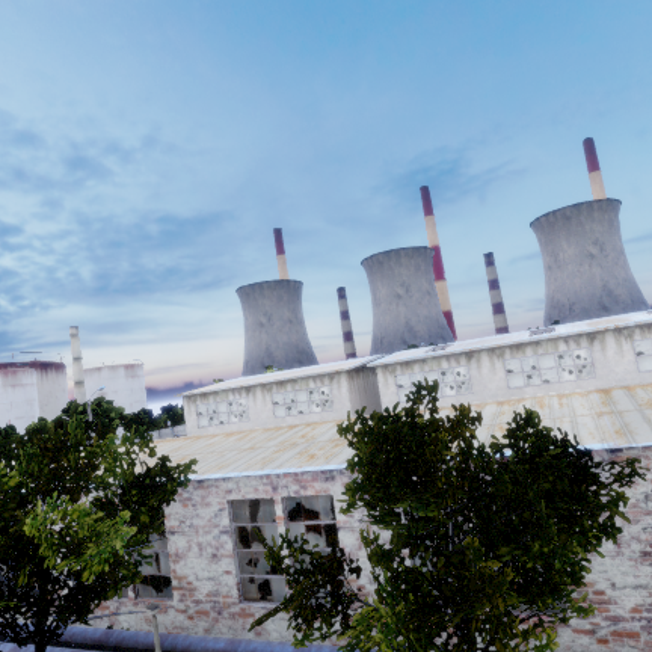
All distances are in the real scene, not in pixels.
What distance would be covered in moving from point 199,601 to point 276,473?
208 inches

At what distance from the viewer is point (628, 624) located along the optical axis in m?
10.4

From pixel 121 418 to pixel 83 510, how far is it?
217 feet

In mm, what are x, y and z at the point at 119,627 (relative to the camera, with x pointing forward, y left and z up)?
(17066, 6972, -10411)

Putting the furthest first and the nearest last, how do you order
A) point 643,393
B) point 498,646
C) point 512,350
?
1. point 512,350
2. point 643,393
3. point 498,646

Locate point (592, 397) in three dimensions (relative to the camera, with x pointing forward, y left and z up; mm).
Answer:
(15036, -8679, -2412)

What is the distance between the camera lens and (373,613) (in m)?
6.95

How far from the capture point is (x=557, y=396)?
53.2 ft

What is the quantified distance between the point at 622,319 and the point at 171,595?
3180 centimetres

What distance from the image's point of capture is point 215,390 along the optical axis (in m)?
43.0

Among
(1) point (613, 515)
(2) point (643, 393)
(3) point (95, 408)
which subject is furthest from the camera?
(3) point (95, 408)

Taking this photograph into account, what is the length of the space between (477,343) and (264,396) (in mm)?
18035

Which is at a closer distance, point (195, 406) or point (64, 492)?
point (64, 492)

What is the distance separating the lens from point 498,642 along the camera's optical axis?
5572 millimetres

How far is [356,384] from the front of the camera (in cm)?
3966

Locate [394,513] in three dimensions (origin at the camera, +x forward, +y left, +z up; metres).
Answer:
(7.58, -1.12, -3.02)

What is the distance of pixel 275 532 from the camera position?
25.2 meters

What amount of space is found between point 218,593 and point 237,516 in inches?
442

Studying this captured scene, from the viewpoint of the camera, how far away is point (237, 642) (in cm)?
1244

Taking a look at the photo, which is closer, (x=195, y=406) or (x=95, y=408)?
(x=195, y=406)

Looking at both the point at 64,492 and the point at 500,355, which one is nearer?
the point at 64,492

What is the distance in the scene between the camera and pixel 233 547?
49.9 feet

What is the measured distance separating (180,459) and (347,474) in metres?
8.32
